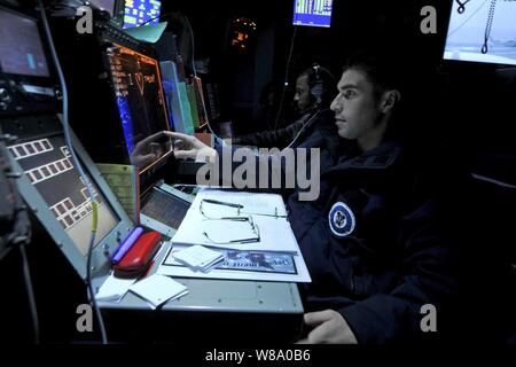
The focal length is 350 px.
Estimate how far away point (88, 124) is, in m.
0.725
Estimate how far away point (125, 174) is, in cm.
74.1
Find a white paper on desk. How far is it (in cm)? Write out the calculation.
Pixel: (243, 267)
Endpoints: (159, 265), (307, 270)
Size in pixels = √((307 − 159)² + (270 − 265)²) = 148 px
Physical size ≈ 27.9 cm
Depth = focal length × physical size / size in pixels = 350 × 27.9 / 148 = 66.0 cm
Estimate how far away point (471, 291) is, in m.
0.851
